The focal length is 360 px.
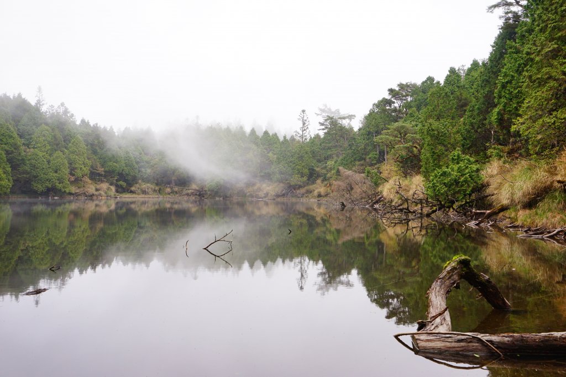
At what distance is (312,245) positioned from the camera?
14.8m

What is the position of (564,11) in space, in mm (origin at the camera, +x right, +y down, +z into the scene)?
(12466, -7842, 15859)

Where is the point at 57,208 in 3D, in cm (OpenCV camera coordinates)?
(-2136, 191, 3397)

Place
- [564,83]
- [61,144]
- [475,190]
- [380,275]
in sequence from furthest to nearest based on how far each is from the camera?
[61,144]
[475,190]
[564,83]
[380,275]

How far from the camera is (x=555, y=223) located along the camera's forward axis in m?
14.8

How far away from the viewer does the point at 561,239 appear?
1384cm

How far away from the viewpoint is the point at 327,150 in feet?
227

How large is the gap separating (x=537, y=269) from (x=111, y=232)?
17680 millimetres

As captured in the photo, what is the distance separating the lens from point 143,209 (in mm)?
37656

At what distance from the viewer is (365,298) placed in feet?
24.6

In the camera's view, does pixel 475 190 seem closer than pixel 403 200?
Yes

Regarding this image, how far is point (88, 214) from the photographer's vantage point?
28.9m

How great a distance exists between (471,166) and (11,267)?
21469mm

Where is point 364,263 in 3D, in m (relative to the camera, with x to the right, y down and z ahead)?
(2.50, 2.32, 11.00)

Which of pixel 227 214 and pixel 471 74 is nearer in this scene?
pixel 227 214

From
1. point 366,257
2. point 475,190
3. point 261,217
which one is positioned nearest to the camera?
point 366,257

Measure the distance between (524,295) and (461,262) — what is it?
229 centimetres

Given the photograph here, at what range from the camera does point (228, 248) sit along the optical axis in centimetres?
1389

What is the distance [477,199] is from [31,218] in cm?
2831

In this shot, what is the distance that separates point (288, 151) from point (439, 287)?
61.1 m

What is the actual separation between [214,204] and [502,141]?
1414 inches

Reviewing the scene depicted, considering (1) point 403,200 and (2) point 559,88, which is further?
(1) point 403,200

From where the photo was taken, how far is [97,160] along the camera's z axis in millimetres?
68125
